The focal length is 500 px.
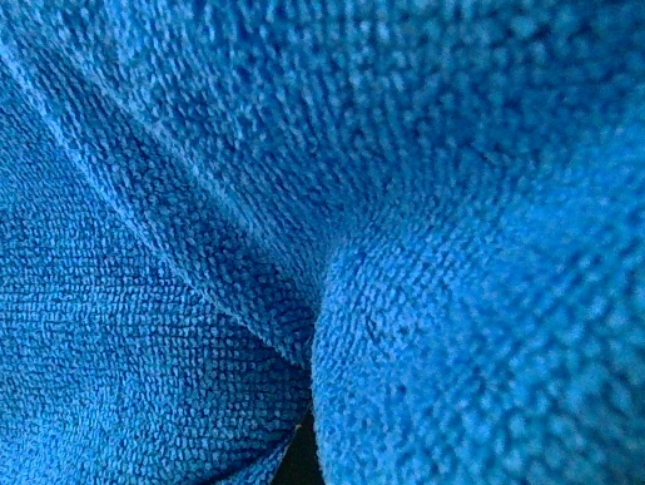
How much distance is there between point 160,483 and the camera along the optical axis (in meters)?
0.08

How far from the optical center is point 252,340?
0.265ft

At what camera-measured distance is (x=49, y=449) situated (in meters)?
0.09

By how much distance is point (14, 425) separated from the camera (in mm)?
97

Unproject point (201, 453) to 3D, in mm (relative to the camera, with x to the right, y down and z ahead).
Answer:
(-20, 35, 79)

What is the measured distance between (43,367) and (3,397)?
14 mm

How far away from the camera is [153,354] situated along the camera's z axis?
0.271 feet

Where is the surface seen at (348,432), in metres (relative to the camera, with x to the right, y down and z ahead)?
(0.003, 0.023, 0.060)

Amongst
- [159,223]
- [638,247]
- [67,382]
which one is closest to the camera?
[638,247]

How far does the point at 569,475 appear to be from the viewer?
49 millimetres

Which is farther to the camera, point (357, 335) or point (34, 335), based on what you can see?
point (34, 335)

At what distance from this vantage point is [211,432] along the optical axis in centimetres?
8.0

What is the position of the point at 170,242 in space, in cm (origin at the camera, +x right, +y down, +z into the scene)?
(-2.2, 0.0, 7.1)

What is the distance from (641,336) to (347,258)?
3.3 cm

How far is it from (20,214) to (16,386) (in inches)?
1.35

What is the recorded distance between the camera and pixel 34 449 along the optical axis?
9.4 cm

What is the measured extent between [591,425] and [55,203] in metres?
0.09

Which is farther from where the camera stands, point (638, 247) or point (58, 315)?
point (58, 315)

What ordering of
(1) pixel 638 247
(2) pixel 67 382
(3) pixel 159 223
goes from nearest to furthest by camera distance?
1. (1) pixel 638 247
2. (3) pixel 159 223
3. (2) pixel 67 382

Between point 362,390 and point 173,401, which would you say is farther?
point 173,401

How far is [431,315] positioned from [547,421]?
16 millimetres

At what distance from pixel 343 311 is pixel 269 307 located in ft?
0.06

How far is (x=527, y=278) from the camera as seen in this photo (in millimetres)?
56
